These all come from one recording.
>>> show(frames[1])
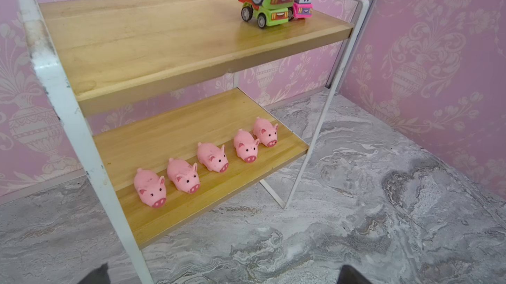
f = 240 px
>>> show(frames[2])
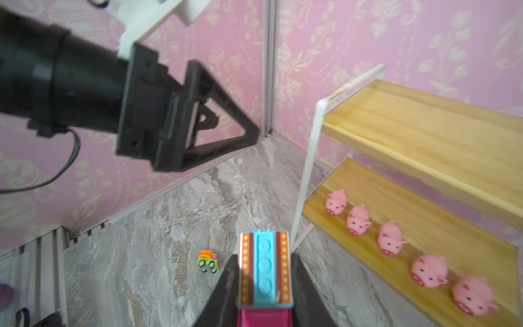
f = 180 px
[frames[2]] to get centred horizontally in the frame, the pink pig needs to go left.
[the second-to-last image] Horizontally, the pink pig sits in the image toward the left.
